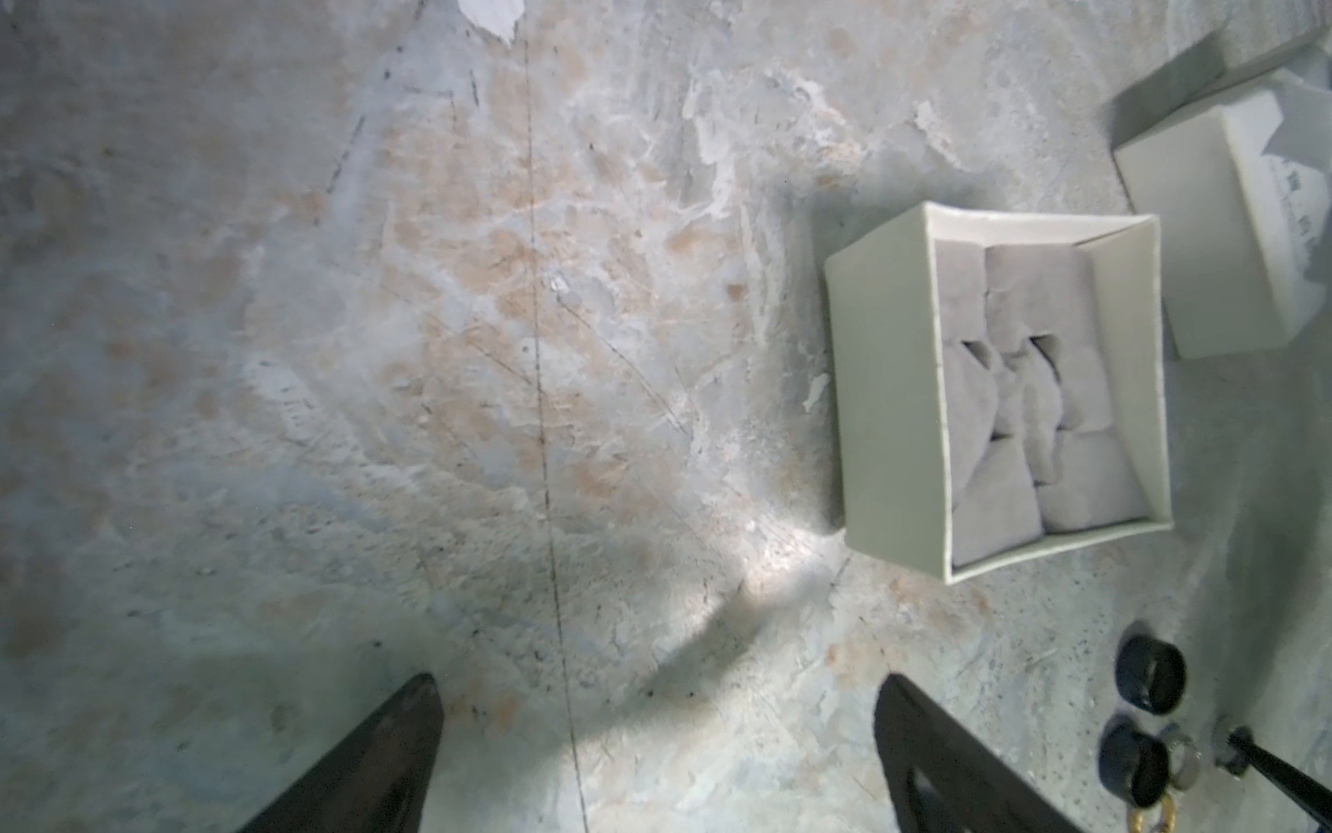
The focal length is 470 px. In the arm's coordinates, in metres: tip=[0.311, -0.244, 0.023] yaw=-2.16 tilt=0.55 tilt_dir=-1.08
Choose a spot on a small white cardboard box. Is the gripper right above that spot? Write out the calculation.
Small white cardboard box: at (881, 275)
Spot straight below the gripper: (640, 655)
Gap right in the image ≈ 0.048 m
Gap up in the image ≈ 0.080 m
Image right, in the arm's axes = (cos(yaw), sin(yaw)) = (cos(-2.16), sin(-2.16)) = (-0.556, -0.831)
Image up, in the arm's axes = (-sin(yaw), cos(yaw)) = (0.831, -0.556)
Move = gap right * image right + gap up * image up = 0.048 * (-0.556, -0.831) + 0.080 * (0.831, -0.556) = (0.040, -0.084) m
Goal = tip + move = (0.311, -0.244) + (0.040, -0.084) = (0.351, -0.328) m
Length of the move = sqrt(0.040^2 + (-0.084)^2) = 0.093 m
Lined up (within 0.02 m)? 0.093 >= 0.02, so no
